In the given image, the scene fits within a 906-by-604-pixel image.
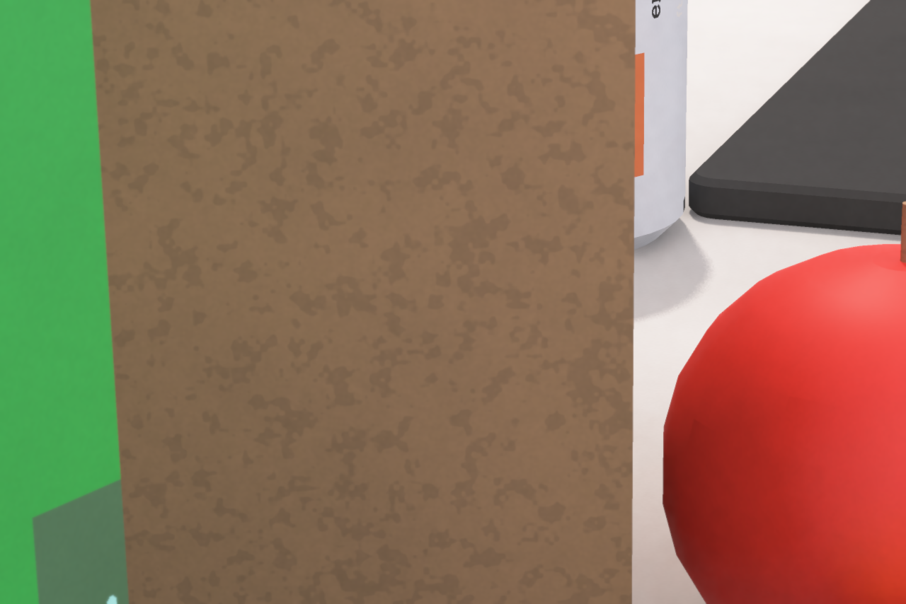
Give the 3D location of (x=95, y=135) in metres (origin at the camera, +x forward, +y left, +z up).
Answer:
(0.280, 0.040, 0.019)

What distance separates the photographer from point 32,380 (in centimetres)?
28.0

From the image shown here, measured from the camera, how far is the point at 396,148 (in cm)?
34.4

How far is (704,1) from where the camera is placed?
1002 millimetres

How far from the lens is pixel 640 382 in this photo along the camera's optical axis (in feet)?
1.923

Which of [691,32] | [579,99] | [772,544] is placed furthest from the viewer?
[691,32]

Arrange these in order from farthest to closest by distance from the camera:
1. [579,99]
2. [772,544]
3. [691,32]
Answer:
[691,32]
[772,544]
[579,99]

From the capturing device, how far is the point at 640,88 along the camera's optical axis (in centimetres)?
66.4

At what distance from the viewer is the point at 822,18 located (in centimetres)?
96.7

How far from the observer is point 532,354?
35.4cm

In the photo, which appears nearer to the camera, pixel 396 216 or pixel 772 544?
pixel 396 216

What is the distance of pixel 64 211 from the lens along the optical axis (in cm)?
27.9

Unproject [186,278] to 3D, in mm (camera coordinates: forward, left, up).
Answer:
(351, 38, 3)

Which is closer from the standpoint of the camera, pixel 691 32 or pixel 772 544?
pixel 772 544

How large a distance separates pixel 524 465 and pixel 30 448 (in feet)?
0.320

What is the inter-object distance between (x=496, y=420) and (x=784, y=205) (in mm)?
358

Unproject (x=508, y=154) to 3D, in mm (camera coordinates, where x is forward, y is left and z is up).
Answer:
(344, -8, 20)

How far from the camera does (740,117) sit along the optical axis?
2.698 ft

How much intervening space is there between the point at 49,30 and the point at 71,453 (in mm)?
49

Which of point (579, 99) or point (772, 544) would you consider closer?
point (579, 99)

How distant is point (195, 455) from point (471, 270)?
4.9cm

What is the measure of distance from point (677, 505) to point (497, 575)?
0.067 meters
